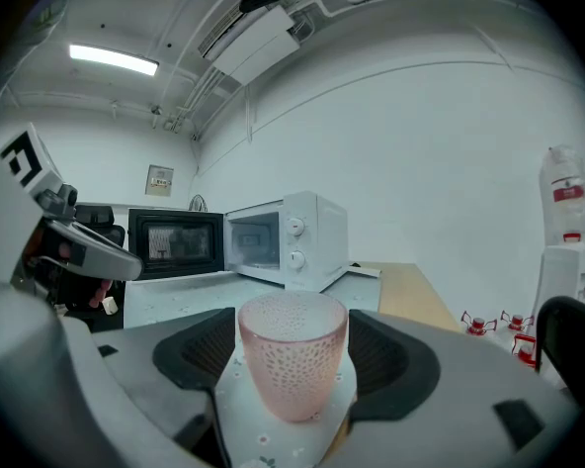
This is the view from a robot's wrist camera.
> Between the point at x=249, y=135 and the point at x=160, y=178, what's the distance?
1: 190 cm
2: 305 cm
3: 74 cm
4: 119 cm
1
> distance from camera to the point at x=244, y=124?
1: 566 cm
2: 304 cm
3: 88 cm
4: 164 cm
4
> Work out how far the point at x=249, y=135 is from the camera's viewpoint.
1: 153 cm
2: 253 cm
1
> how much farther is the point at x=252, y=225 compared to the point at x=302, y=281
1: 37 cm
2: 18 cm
1
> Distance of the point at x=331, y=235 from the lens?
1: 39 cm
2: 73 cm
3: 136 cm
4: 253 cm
1
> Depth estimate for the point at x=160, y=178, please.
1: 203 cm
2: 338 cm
1
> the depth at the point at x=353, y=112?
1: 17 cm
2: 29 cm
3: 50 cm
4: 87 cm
4
